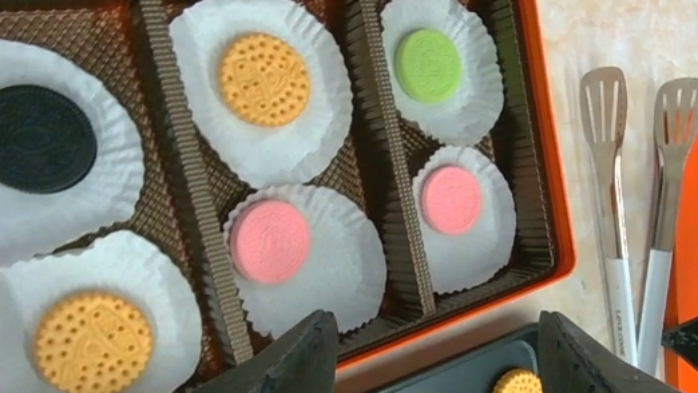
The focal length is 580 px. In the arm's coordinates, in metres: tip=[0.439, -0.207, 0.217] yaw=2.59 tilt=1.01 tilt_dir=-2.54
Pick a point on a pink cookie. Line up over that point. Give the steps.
Pink cookie: at (270, 229)
Going straight down, the gripper lands at: (245, 291)
Error right in the picture ≈ 0.012 m
Error up in the picture ≈ 0.032 m
Picture right, in the arm's axes = (cos(yaw), sin(yaw)) = (cos(2.59), sin(2.59)) = (-0.852, 0.524)
Picture up, in the arm's axes = (-sin(yaw), cos(yaw)) = (-0.524, -0.852)
Move = error right * picture right + error up * picture up = 0.012 * (-0.852, 0.524) + 0.032 * (-0.524, -0.852) = (-0.027, -0.021) m
New position = tip + move = (0.439, -0.207) + (-0.027, -0.021) = (0.412, -0.228) m
Length of the move = sqrt((-0.027)^2 + (-0.021)^2) = 0.034 m
Lined up already (within 0.02 m)? 0.034 >= 0.02, so no
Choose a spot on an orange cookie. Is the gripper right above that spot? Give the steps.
Orange cookie: at (94, 330)
Going straight down, the gripper lands at: (245, 291)
Error right in the picture ≈ -0.069 m
Error up in the picture ≈ -0.016 m
Picture right, in the arm's axes = (cos(yaw), sin(yaw)) = (cos(2.59), sin(2.59)) = (-0.852, 0.524)
Picture up, in the arm's axes = (-sin(yaw), cos(yaw)) = (-0.524, -0.852)
Move = error right * picture right + error up * picture up = -0.069 * (-0.852, 0.524) + (-0.016) * (-0.524, -0.852) = (0.067, -0.023) m
New position = tip + move = (0.439, -0.207) + (0.067, -0.023) = (0.506, -0.230) m
Length of the move = sqrt(0.067^2 + (-0.023)^2) = 0.071 m
Lined up (within 0.02 m)? 0.071 >= 0.02, so no
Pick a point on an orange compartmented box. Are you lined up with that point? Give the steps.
Orange compartmented box: at (82, 2)
Going straight down, the gripper lands at: (245, 291)
Error right in the picture ≈ -0.076 m
Error up in the picture ≈ 0.131 m
Picture right, in the arm's axes = (cos(yaw), sin(yaw)) = (cos(2.59), sin(2.59)) = (-0.852, 0.524)
Picture up, in the arm's axes = (-sin(yaw), cos(yaw)) = (-0.524, -0.852)
Move = error right * picture right + error up * picture up = -0.076 * (-0.852, 0.524) + 0.131 * (-0.524, -0.852) = (-0.004, -0.151) m
New position = tip + move = (0.439, -0.207) + (-0.004, -0.151) = (0.435, -0.358) m
Length of the move = sqrt((-0.004)^2 + (-0.151)^2) = 0.151 m
Lined up (within 0.02 m)? 0.151 >= 0.02, so no
